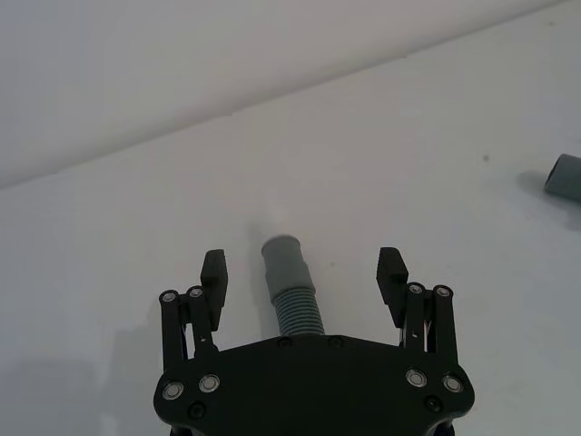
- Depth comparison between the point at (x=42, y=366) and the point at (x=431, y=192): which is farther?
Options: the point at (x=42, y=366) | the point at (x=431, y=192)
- the point at (x=431, y=192)
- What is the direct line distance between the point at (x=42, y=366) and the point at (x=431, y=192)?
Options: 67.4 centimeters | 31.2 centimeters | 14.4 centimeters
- 31.2 centimeters
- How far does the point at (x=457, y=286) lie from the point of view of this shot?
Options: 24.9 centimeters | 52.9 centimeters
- 24.9 centimeters
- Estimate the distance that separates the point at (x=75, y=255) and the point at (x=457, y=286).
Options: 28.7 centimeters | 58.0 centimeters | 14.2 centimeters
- 28.7 centimeters
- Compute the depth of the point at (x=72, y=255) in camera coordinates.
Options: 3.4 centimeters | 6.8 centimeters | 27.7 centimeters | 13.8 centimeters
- 27.7 centimeters
